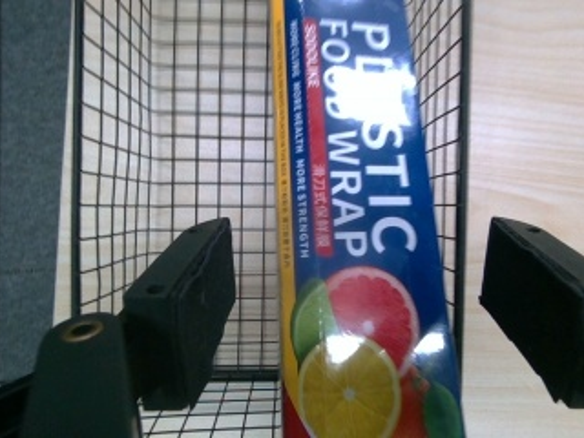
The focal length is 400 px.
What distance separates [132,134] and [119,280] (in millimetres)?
79

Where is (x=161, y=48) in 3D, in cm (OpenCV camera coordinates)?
(-7.1, -9.3, 22.1)

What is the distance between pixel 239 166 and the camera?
0.224 m

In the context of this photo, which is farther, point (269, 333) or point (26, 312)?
point (26, 312)

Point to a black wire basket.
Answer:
(181,137)

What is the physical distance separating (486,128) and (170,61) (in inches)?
7.33

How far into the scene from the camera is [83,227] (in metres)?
0.217

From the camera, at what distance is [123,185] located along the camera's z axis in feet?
0.723

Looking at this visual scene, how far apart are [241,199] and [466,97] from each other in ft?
0.418

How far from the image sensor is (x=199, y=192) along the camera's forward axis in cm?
22.3

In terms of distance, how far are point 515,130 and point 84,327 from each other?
0.246 metres

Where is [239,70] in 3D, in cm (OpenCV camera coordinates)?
(-2.8, -8.3, 22.3)

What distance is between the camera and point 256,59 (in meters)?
0.223

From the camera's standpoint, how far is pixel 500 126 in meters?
0.231

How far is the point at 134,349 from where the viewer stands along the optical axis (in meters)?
0.070

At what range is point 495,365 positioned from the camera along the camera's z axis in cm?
23.6

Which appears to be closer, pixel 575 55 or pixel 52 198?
pixel 575 55
